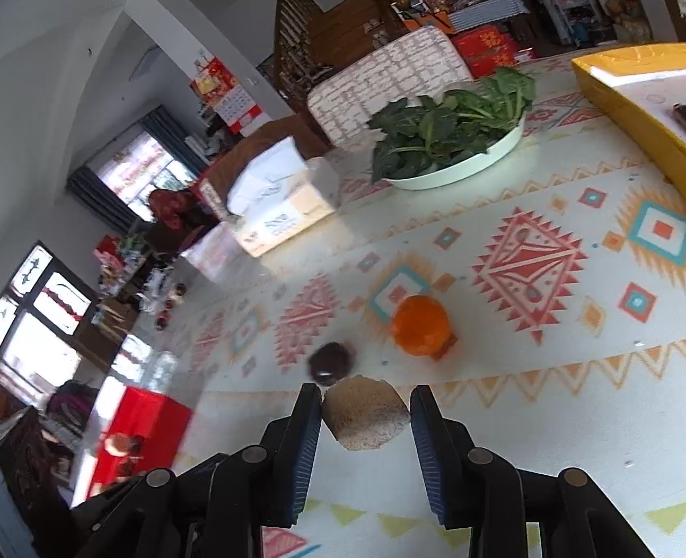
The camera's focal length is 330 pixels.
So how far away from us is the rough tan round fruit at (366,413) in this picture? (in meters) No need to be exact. 0.11 meters
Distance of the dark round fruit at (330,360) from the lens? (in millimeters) 193 millimeters
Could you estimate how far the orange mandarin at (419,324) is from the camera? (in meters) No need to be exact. 0.16 meters
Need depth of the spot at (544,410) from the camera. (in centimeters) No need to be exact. 11 centimeters
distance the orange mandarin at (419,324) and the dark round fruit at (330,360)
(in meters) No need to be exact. 0.06 meters
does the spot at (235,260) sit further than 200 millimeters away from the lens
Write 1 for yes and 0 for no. 1
